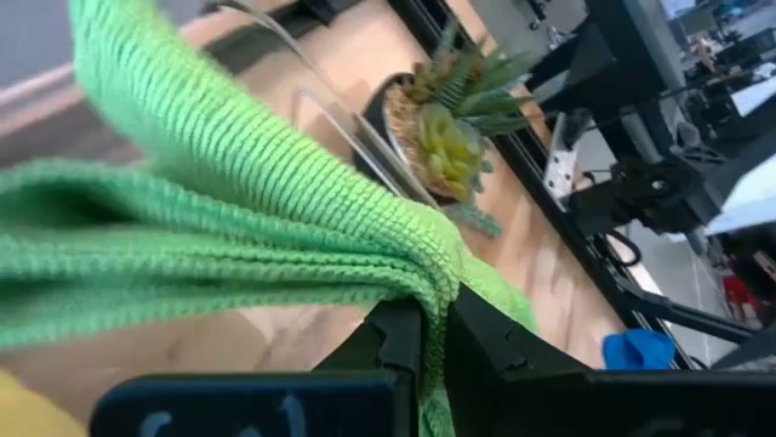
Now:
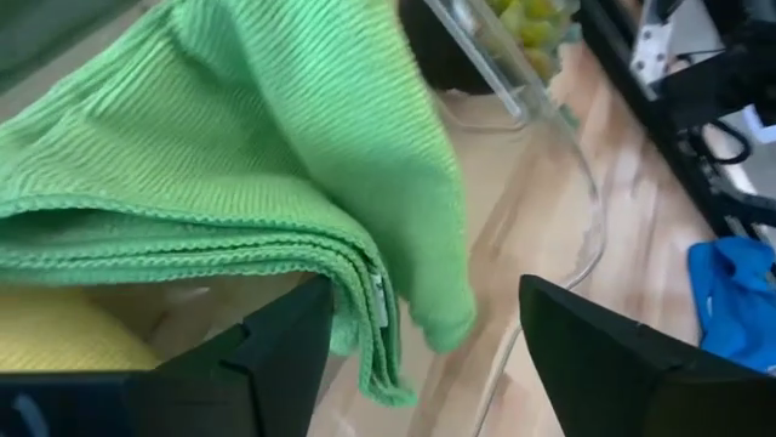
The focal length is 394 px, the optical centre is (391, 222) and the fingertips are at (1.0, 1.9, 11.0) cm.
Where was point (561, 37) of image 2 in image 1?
[479, 169]
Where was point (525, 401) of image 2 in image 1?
out of view
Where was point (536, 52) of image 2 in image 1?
[456, 183]
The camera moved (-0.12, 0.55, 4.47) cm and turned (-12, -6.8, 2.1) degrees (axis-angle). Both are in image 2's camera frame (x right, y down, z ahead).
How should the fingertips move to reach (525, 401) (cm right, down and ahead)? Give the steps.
In image 1: out of view, so can't triangulate
Depth by eye ≈ 25.6 cm
Right of the camera = (x − centre x) × depth ÷ focal length = (525 − 391) × 25.6 ÷ 394 = 8.7 cm
Down from the camera = (y − centre y) × depth ÷ focal length = (401 − 222) × 25.6 ÷ 394 = 11.6 cm
From the fingertips = (right, down, depth) − fingertips = (8.7, 11.6, 25.6) − (1.0, 1.9, 11.0) = (7.7, 9.7, 14.6) cm
Would closing now pinch that exact spot? no
